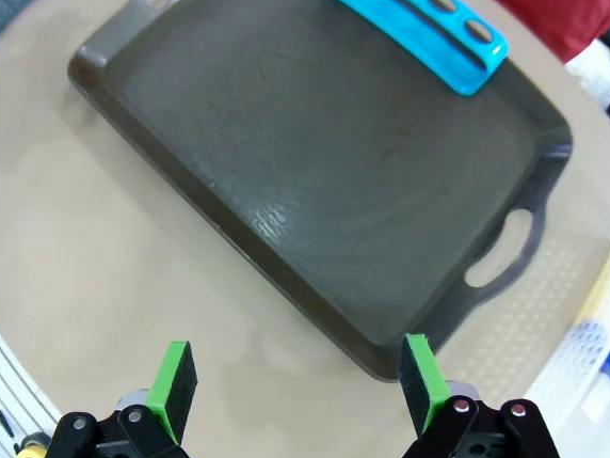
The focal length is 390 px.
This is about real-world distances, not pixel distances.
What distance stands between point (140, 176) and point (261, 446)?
9.36 inches

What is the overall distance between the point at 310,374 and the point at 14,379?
413 mm

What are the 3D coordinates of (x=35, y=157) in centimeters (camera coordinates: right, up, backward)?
(-24.8, 6.8, -29.4)

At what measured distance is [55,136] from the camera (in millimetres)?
298

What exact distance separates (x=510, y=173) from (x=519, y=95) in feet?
0.249

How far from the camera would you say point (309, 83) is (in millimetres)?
309

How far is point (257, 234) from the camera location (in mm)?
288

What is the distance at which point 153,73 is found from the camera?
305 mm

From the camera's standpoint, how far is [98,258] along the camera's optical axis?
0.934 ft

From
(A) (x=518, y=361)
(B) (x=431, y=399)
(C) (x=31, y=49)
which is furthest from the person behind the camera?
(C) (x=31, y=49)

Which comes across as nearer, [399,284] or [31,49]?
[399,284]

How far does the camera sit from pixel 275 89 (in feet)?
1.005

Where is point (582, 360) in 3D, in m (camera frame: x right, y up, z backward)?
(0.224, -0.103, -0.242)

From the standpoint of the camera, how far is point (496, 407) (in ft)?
0.914

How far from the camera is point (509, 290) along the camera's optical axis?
0.297 metres

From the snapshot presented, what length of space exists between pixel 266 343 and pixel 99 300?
0.139 m

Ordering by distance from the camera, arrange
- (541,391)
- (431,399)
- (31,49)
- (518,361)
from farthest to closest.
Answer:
(31,49)
(518,361)
(541,391)
(431,399)

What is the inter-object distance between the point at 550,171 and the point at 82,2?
19.61 inches

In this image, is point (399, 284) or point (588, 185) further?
point (588, 185)

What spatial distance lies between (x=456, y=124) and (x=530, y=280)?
150mm

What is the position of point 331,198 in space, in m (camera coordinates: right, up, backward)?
(0.020, 0.024, -0.295)

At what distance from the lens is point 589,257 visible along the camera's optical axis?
0.306 metres

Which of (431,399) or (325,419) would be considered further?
(325,419)
